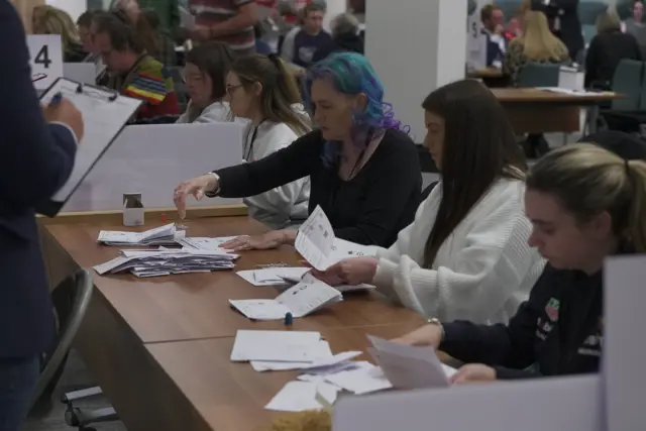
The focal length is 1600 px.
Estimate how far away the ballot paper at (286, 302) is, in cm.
398.9
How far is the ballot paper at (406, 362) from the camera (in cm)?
251.2
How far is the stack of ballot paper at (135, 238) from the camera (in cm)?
514.3
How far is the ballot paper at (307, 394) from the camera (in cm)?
297.1
